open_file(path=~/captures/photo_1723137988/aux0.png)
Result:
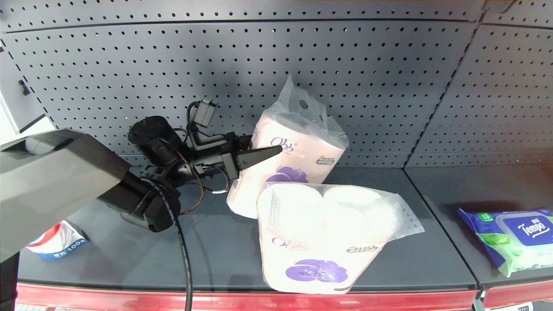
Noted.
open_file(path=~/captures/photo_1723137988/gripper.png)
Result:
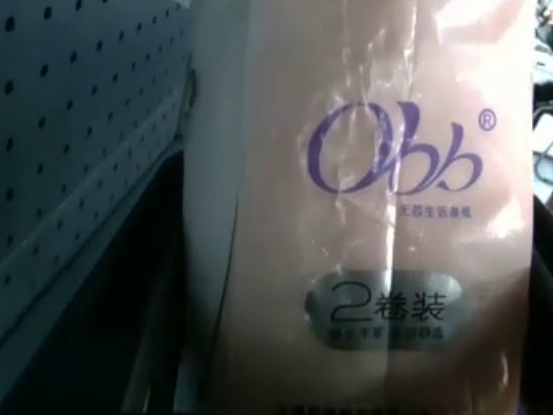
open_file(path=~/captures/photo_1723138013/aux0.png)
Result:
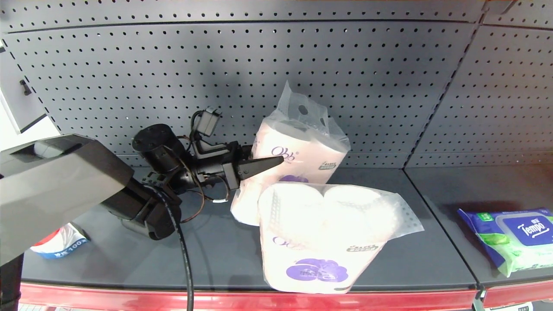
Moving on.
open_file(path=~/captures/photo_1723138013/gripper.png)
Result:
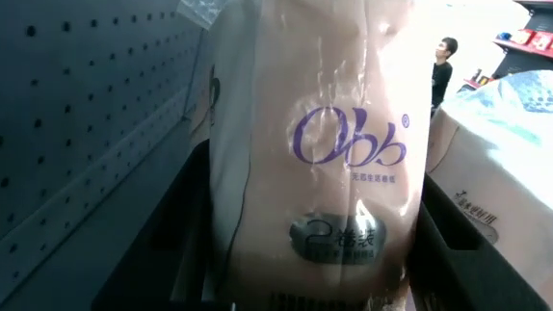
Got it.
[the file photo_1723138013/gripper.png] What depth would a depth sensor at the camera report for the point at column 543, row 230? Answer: 0.110 m
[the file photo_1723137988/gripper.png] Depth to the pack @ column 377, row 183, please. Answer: 0.065 m
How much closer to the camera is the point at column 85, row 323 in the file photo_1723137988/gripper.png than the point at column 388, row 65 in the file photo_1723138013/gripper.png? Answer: 0.020 m
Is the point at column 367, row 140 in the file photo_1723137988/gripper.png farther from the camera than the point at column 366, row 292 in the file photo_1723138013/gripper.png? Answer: no
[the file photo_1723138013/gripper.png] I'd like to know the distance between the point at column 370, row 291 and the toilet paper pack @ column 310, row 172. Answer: 0.038 m
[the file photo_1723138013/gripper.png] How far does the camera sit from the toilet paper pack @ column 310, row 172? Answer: 0.083 m
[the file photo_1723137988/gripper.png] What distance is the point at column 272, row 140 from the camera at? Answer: 0.064 m
